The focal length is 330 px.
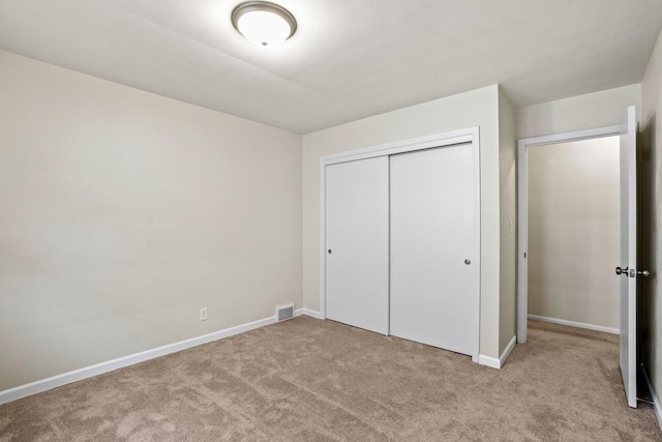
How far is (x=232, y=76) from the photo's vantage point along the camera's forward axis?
2.59 meters

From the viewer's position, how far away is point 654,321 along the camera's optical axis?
2182mm

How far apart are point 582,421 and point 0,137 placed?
419cm

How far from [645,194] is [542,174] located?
159cm

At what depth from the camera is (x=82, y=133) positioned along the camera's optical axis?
2566 mm

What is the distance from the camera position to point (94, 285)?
2.63 m

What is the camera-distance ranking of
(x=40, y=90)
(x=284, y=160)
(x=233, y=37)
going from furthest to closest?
1. (x=284, y=160)
2. (x=40, y=90)
3. (x=233, y=37)

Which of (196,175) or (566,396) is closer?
(566,396)

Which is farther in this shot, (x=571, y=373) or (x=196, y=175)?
(x=196, y=175)

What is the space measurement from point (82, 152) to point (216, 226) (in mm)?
1287

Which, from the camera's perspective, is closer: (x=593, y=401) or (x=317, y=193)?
(x=593, y=401)

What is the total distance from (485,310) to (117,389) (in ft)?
9.75

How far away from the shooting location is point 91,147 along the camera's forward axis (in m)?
2.61

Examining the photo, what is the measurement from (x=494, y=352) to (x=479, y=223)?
43.1 inches

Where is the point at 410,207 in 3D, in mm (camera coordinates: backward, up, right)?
(-3363, 138, 811)

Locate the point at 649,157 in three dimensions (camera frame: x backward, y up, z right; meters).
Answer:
(-2.40, 0.46, 2.33)

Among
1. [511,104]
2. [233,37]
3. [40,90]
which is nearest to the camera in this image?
[233,37]

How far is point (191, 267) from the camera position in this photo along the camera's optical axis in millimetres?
3234

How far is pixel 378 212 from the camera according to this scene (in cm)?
362

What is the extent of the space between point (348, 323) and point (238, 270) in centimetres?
143

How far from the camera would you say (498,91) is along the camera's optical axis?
273 cm

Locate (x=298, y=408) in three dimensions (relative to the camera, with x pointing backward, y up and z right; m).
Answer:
(-2.16, -1.23, -0.21)

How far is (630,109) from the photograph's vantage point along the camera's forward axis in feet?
6.92
